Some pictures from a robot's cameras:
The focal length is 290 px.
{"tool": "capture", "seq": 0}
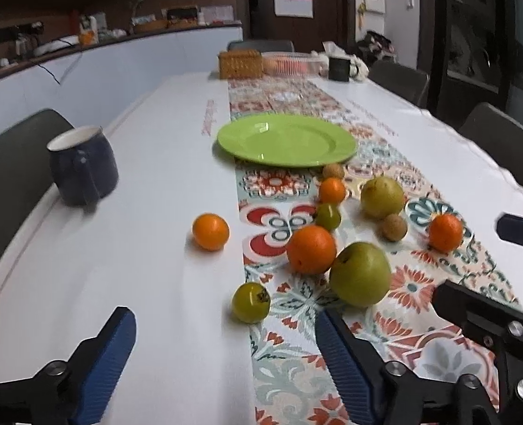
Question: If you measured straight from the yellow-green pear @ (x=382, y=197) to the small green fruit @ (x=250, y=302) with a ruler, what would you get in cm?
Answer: About 17.6 cm

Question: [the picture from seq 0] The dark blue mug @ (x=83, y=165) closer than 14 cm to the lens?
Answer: No

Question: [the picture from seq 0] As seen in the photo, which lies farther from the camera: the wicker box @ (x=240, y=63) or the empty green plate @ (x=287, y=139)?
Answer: The wicker box

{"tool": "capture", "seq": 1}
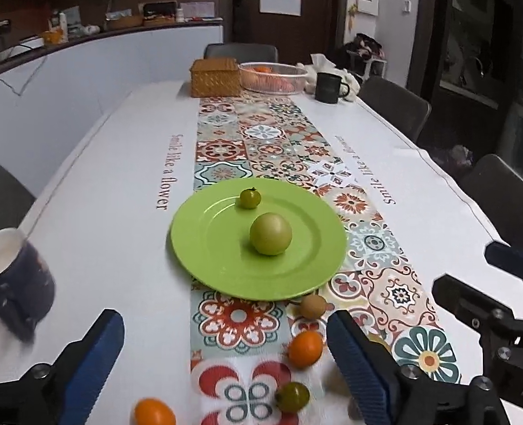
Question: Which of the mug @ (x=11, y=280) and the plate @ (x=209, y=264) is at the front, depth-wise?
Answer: The mug

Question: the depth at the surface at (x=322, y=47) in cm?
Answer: About 215.7 cm

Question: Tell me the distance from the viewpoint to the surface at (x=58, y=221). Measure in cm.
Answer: About 36.2 cm

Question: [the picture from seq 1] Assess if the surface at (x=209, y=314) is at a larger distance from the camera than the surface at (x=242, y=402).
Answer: Yes

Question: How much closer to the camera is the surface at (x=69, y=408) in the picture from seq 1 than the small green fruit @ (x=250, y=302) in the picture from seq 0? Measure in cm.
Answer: 13.8 cm

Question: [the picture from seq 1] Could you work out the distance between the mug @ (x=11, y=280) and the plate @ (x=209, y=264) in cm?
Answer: About 21.5 cm

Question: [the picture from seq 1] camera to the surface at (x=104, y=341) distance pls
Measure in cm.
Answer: About 8.4 cm

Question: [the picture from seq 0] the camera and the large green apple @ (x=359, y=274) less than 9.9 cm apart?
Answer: No

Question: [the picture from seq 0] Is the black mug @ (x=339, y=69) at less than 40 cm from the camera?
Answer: No

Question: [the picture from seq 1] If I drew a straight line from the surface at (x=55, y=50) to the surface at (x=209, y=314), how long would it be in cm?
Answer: About 154.6 cm

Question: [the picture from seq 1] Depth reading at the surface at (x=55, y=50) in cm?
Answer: About 101.1 cm

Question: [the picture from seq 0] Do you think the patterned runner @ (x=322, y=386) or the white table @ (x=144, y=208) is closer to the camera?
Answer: The patterned runner

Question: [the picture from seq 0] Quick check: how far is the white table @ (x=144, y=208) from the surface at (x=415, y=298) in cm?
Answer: About 29.9 cm

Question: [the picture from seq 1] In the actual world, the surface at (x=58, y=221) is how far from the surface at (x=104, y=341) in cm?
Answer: About 37.9 cm

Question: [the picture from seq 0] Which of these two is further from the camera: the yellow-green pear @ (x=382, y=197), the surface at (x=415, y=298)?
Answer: The yellow-green pear @ (x=382, y=197)

